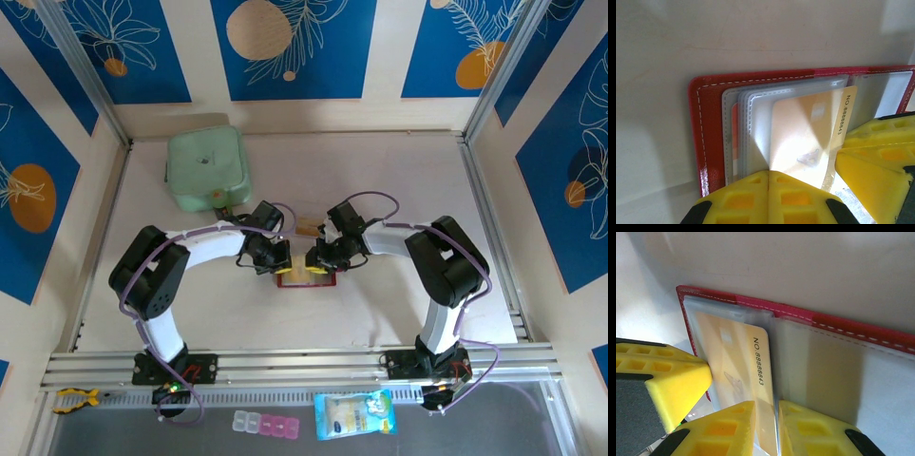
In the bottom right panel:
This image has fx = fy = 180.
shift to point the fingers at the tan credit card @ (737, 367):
Left 1.6 cm, up 1.7 cm
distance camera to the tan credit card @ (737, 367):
9.7 cm
